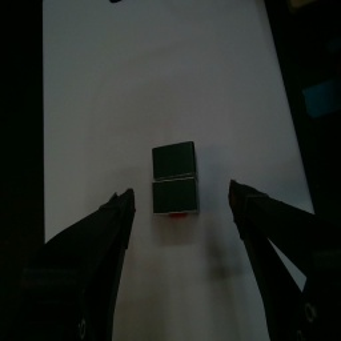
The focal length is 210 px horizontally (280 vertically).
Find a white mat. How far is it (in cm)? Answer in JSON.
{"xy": [159, 93], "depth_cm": 22.1}
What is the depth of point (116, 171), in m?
0.213
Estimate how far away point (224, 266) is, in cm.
17.9
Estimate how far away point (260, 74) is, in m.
0.204
